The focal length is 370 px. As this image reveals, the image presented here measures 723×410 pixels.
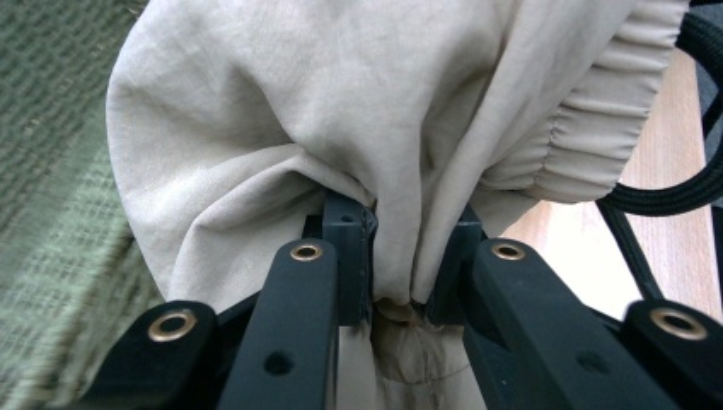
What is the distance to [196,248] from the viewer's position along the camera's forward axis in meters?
0.10

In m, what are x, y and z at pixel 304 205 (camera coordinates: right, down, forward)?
(-0.016, 0.000, 0.103)

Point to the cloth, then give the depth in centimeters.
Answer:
[375, 128], 7.7 centimeters

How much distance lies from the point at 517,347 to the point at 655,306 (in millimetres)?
26

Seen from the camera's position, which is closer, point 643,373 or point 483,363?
point 643,373

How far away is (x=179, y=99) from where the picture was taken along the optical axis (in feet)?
0.31

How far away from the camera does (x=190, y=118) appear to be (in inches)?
3.81

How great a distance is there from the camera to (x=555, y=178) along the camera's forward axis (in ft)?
0.31

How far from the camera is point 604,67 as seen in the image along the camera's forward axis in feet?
0.27

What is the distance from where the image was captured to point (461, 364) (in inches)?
3.50

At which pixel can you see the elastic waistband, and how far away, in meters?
(597, 128), 0.087 meters

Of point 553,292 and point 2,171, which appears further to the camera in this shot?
point 2,171

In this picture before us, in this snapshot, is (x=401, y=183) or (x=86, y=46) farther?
(x=86, y=46)

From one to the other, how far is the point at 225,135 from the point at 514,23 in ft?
0.24

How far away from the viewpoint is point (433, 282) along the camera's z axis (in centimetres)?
8.9

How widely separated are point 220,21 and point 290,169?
0.122 ft

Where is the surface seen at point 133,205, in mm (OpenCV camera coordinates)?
(-62, 0, 101)

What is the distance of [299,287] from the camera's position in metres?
0.07
